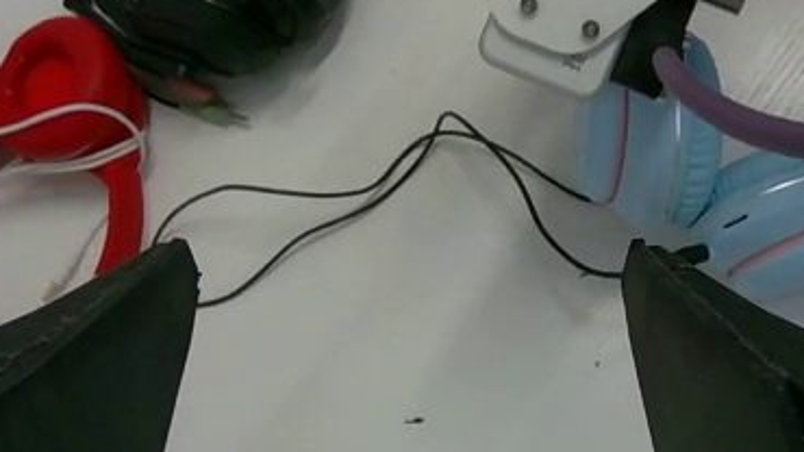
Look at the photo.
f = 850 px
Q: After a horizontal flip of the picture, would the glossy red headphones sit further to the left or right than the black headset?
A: Right.
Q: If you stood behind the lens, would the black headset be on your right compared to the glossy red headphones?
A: Yes.
